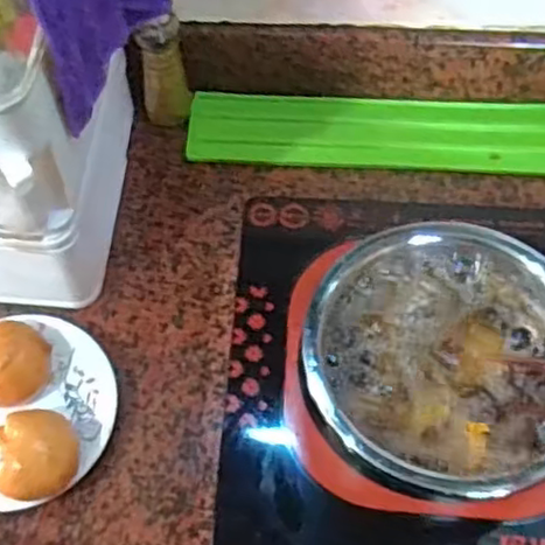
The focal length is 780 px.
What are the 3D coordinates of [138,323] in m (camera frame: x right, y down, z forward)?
(-0.114, 0.043, 0.651)

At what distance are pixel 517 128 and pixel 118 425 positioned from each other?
459 mm

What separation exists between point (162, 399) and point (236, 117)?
289 millimetres

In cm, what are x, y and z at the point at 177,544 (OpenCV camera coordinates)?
(-7.0, 19.9, 56.5)

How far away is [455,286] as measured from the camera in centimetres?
59.0

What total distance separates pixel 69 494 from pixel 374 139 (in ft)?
1.38

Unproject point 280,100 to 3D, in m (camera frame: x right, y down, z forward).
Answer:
(0.007, -0.167, 0.757)

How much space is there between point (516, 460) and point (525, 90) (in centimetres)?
38.9

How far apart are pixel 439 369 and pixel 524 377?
5.8cm

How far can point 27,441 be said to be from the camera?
0.54 meters

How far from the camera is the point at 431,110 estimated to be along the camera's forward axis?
0.76 meters

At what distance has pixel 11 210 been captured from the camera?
55.7 centimetres

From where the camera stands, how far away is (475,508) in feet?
1.86

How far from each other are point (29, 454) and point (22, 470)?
0.01 meters

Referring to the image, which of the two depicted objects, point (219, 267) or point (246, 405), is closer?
point (246, 405)

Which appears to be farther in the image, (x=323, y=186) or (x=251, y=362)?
(x=323, y=186)

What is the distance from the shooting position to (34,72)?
45.5 cm

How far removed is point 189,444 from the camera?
1.989 feet

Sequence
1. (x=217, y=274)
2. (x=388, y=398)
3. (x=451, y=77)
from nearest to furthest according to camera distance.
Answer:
(x=388, y=398) → (x=217, y=274) → (x=451, y=77)

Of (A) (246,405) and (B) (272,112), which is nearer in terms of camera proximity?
(A) (246,405)

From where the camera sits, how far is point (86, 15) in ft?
1.73

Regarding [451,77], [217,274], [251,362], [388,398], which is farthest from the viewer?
[451,77]

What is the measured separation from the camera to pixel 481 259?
23.71 inches
